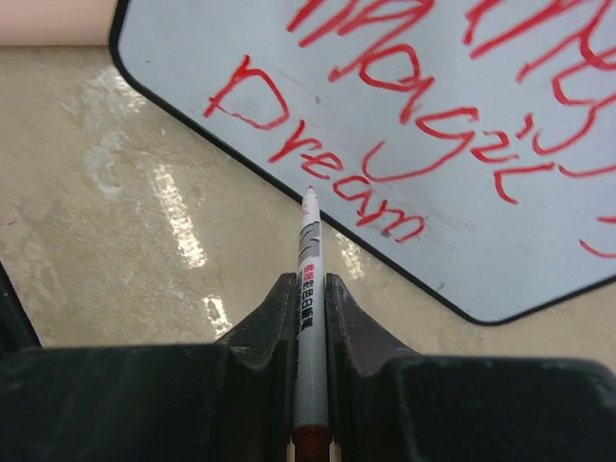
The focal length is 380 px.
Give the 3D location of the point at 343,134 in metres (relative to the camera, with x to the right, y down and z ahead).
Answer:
(0.014, -0.052, 0.192)

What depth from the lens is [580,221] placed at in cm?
19.8

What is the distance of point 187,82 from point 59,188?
0.12 metres

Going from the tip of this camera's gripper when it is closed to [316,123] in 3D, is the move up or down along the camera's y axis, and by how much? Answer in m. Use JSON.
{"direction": "up", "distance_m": 0.075}

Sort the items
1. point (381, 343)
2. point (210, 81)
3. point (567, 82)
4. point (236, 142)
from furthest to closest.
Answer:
point (236, 142) > point (210, 81) > point (567, 82) > point (381, 343)

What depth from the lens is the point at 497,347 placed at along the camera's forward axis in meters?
0.28

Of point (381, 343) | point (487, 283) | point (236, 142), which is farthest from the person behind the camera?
point (487, 283)

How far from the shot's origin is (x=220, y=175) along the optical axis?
0.24 metres

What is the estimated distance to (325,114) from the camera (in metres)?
0.19

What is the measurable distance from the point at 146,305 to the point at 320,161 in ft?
0.49

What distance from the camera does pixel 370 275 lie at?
26.5 cm

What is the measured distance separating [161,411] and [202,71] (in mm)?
186

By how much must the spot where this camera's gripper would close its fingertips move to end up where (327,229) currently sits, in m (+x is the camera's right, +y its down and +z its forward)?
(0.009, -0.023, 0.108)

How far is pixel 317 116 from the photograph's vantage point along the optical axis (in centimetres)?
18.9

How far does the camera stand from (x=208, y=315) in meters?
0.26

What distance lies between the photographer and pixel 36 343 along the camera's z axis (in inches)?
9.59

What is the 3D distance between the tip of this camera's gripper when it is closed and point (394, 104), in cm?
9.2

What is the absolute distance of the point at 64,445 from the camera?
29 millimetres

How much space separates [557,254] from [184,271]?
22.9 cm

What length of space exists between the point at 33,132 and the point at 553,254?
32.0 cm

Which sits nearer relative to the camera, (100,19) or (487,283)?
(100,19)

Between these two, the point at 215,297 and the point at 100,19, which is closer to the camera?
the point at 100,19

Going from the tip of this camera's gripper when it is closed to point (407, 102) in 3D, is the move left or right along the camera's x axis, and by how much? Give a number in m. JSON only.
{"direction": "right", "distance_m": 0.044}

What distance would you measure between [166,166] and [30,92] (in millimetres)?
89

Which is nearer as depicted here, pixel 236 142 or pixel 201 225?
pixel 236 142

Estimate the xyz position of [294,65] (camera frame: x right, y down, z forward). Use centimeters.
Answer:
(-1.0, -7.9, 17.3)

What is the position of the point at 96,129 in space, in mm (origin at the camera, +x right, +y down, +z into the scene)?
(-136, -67, 233)
